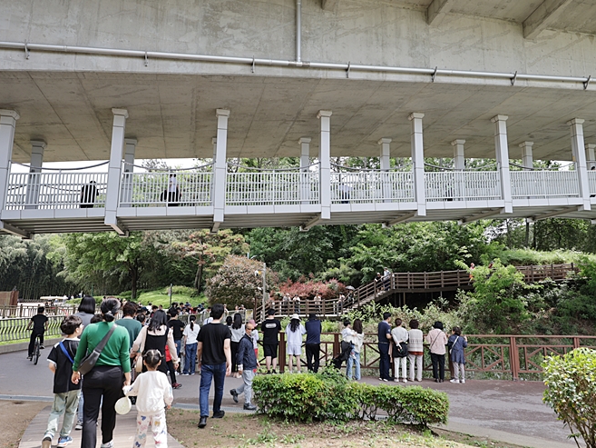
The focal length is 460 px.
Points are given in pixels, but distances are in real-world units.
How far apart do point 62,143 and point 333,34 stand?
34.3 feet

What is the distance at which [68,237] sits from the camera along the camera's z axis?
40.0 m

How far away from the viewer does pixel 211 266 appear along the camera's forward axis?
34651 mm

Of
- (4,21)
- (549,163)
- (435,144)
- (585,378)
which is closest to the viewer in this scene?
(585,378)

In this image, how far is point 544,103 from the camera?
1550 centimetres

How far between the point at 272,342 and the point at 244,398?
7.25 ft

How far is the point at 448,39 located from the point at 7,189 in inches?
542

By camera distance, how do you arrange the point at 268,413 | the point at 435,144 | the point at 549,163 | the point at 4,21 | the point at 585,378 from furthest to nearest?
the point at 549,163 → the point at 435,144 → the point at 4,21 → the point at 268,413 → the point at 585,378

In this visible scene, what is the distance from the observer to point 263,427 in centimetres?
690

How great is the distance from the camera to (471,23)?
14.6m

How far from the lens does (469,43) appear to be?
14.4 m

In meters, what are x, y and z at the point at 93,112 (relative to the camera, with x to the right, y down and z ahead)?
(-6.34, -3.46, 14.36)

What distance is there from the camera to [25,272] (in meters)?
60.6

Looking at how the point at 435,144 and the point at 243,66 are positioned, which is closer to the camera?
the point at 243,66

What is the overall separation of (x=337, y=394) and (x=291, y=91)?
936 cm

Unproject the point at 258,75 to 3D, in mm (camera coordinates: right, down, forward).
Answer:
(-1083, -4099, 12880)

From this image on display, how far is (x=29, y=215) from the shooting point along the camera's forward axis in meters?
13.0

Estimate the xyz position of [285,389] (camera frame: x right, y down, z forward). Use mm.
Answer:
(-198, 2566, 7225)

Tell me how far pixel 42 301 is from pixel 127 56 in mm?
45342

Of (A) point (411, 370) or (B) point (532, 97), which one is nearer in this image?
(A) point (411, 370)

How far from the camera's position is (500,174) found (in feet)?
50.9

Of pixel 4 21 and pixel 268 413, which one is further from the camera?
pixel 4 21

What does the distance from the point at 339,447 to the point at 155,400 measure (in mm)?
2522
